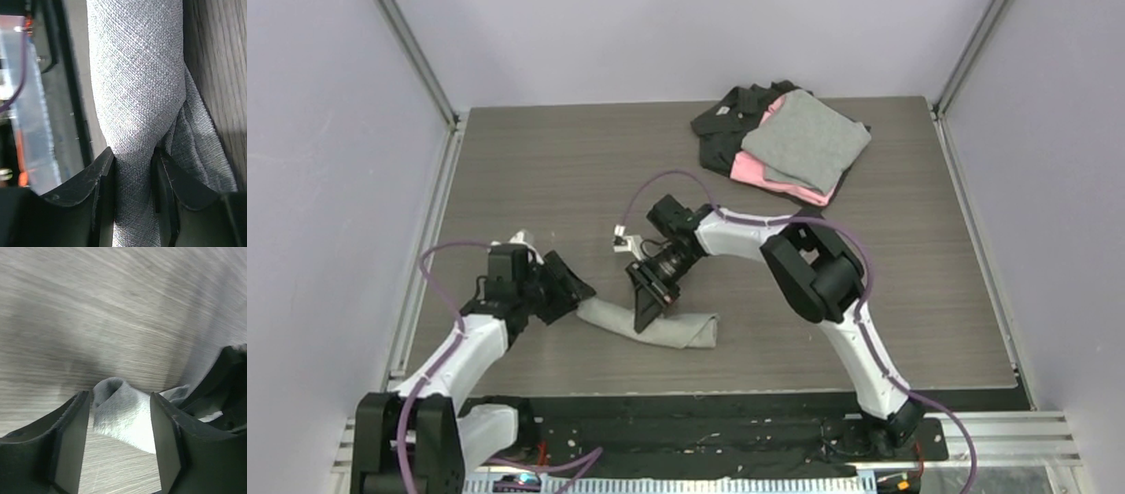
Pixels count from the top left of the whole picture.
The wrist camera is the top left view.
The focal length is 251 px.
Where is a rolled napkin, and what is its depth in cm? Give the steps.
Location: (136, 66)
Opposite edges: (100, 126), (209, 115)
Span in pixels = √((209 − 100)² + (126 − 115)²) = 110 px
Real span ≈ 5.4 cm
Depth = focal length × real span ÷ span in pixels = 251 × 5.4 ÷ 110 = 12.3 cm
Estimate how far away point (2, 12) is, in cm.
28.3
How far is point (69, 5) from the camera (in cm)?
23.8
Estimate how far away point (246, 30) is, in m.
0.093
